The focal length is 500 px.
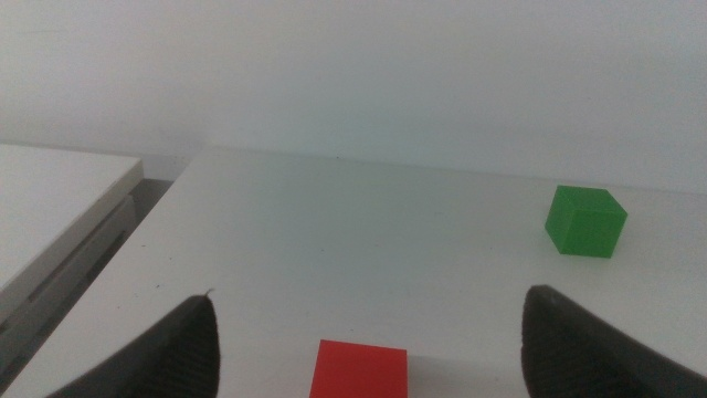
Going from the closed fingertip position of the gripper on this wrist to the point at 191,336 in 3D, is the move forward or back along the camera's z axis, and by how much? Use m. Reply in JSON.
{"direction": "back", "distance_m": 0.018}

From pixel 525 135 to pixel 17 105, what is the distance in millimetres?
642

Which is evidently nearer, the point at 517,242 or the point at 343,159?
the point at 517,242

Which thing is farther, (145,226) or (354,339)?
(145,226)

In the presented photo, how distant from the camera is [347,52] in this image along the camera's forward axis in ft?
1.923

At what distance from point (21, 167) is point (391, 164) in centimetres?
43.3

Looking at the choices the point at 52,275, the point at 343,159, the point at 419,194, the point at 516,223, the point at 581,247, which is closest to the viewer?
the point at 52,275

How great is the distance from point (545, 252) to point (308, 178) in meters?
0.272

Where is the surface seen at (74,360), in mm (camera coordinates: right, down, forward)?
(-182, 106, 329)

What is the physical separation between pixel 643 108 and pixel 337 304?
466 millimetres

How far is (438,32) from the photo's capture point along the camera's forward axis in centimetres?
57.5

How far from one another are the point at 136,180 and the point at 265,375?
368mm

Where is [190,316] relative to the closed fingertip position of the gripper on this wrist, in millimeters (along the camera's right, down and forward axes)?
(-37, -7, -17)

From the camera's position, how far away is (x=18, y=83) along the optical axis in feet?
2.033

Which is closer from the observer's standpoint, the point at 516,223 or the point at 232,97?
the point at 516,223

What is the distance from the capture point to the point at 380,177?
615 mm

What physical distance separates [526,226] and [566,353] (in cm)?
47.0

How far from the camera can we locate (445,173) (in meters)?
0.642

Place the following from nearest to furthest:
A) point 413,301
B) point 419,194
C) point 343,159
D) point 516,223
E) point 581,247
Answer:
point 413,301 < point 581,247 < point 516,223 < point 419,194 < point 343,159

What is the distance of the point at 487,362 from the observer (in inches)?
14.17

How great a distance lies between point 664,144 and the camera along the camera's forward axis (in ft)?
2.077

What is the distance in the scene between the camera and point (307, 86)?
1.993ft

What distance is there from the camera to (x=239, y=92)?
61.5 centimetres

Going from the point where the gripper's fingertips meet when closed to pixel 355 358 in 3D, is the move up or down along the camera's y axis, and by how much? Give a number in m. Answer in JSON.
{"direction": "down", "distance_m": 0.059}

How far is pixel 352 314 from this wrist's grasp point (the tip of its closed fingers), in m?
0.278

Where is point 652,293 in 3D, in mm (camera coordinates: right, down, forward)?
(273, 86, 459)

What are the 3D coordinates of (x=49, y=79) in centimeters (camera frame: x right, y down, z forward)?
(-37.2, -14.7, 61.5)
